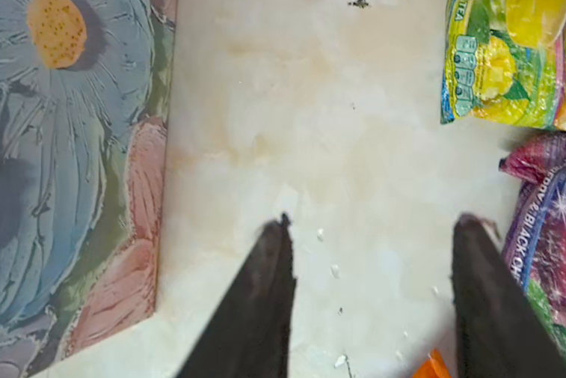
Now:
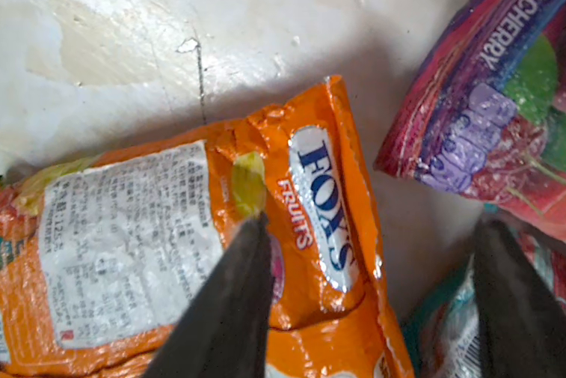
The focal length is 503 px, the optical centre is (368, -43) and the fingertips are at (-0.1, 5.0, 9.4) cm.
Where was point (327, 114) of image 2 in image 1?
out of view
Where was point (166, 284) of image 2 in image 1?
out of view
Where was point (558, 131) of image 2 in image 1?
[565, 339]
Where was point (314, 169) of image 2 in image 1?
out of view
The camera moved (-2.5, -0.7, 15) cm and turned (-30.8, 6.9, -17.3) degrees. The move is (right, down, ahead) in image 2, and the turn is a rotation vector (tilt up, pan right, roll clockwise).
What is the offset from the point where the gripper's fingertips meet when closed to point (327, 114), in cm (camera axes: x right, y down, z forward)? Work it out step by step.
Match in image 1: out of view, so can't triangulate
Depth: about 15.3 cm
Right of the camera: about -1.2 cm
Down from the camera: about 4.5 cm
Offset = (right, down, depth) - fingertips = (-1.2, 4.5, 15.3) - (-0.1, 5.0, 9.4) = (-1.1, -0.5, 5.9) cm
Between the fingers? no
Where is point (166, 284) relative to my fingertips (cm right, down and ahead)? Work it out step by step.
Match in image 1: out of view, so can't triangulate
Depth: about 15.2 cm
Right of the camera: about -6.1 cm
Down from the camera: about 9.3 cm
Offset = (right, down, depth) - fingertips = (-6.1, 9.3, 15.2) - (-0.1, 5.0, 9.4) = (-6.0, 4.3, 5.8) cm
Between the fingers? no
